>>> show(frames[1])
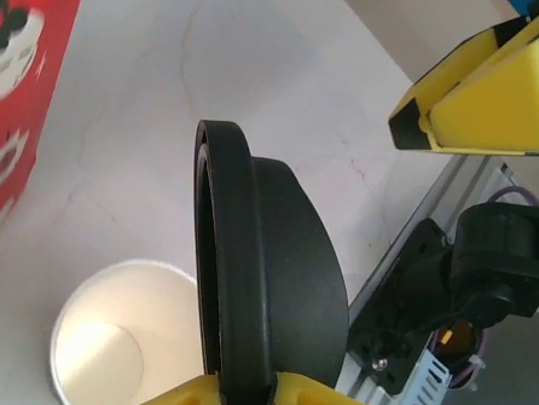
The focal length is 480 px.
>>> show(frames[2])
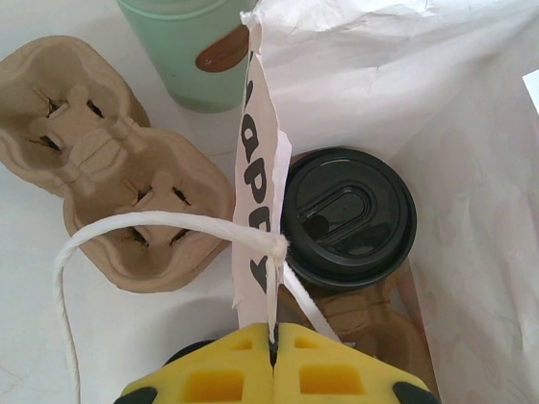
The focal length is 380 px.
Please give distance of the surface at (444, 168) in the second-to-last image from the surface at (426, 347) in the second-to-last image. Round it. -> approximately 23 cm
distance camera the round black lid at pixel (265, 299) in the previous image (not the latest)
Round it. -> approximately 8 cm
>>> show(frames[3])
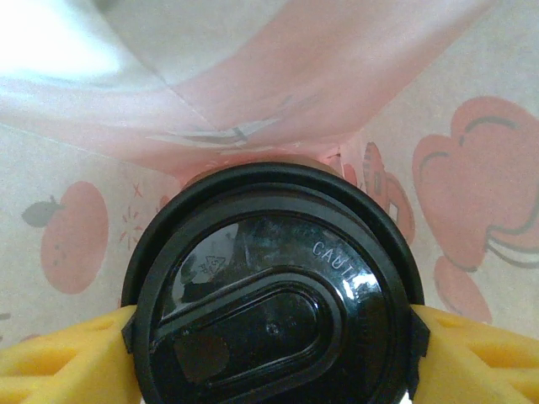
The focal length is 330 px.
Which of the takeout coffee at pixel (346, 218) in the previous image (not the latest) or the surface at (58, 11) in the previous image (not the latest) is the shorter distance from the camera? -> the takeout coffee at pixel (346, 218) in the previous image (not the latest)
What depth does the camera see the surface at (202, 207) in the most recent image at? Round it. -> approximately 10 cm
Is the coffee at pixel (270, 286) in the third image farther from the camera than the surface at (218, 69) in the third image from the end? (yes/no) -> no
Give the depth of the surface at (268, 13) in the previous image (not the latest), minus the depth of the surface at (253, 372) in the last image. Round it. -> 4 cm
